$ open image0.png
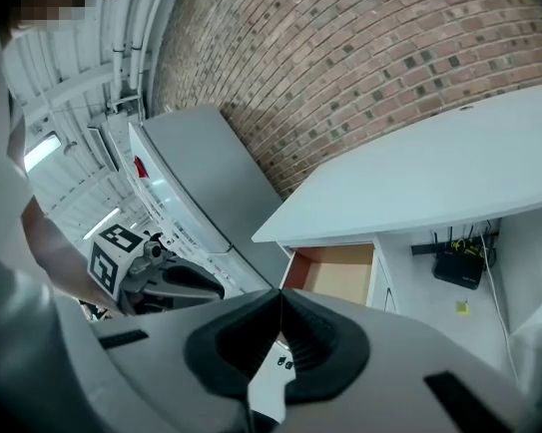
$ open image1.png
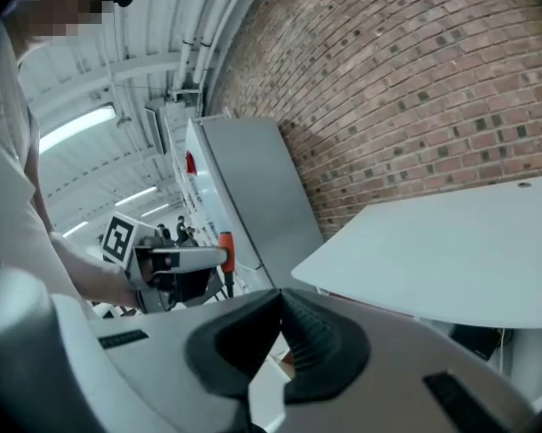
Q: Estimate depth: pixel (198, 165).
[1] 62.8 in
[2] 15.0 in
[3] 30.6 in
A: 3
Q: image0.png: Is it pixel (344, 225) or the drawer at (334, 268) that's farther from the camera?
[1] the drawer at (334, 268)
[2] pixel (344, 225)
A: 1
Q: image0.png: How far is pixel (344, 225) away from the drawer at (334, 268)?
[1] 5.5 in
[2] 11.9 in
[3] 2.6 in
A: 2
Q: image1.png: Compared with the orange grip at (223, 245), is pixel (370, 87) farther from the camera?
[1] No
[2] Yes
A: 2
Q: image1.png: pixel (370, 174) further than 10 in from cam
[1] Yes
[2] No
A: 1
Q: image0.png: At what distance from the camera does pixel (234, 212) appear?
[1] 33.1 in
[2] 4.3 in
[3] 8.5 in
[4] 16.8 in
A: 1
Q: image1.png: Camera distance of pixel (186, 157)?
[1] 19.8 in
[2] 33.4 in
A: 2
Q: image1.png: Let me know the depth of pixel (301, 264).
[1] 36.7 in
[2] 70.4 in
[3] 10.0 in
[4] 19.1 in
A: 4
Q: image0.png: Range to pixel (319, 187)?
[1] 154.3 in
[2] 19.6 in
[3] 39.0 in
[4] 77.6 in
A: 2
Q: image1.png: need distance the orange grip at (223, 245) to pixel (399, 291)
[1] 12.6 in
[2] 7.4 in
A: 1
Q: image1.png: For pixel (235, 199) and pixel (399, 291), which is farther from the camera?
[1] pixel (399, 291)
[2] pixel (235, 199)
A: 2
